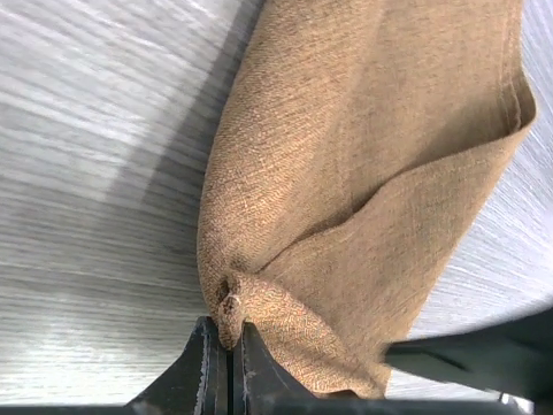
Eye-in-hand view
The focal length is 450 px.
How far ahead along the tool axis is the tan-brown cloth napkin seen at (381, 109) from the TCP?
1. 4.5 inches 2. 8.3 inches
1. 4.5 inches
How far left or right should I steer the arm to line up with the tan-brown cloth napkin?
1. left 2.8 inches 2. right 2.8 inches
2. right 2.8 inches
